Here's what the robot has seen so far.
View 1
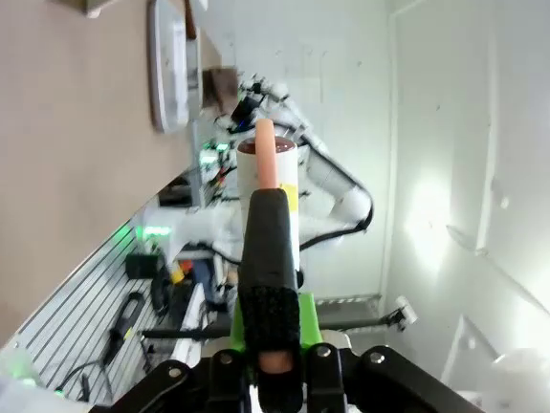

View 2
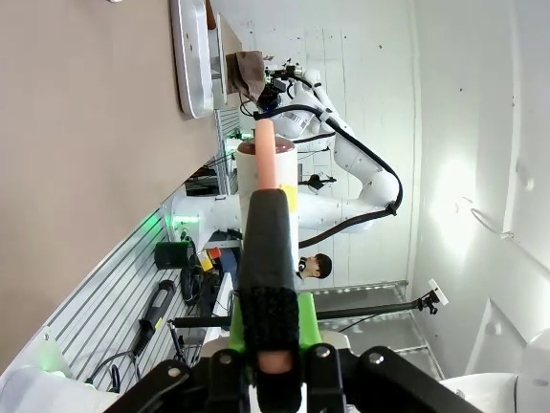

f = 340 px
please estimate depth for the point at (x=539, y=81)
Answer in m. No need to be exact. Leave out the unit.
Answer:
1.8
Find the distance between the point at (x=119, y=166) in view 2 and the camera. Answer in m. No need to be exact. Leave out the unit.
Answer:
0.5
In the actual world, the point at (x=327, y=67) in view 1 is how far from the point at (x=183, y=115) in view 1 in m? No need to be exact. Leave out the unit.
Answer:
3.4
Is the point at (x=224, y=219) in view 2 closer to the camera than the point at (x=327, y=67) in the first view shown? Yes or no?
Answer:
Yes
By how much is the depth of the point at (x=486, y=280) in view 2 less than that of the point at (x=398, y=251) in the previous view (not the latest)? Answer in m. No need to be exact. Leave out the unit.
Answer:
1.6
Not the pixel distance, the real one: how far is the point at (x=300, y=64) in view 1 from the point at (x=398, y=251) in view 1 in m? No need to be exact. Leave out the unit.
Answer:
2.6
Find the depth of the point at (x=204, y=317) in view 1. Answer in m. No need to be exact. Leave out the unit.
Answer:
1.5
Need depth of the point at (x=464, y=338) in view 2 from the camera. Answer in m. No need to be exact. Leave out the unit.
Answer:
2.9
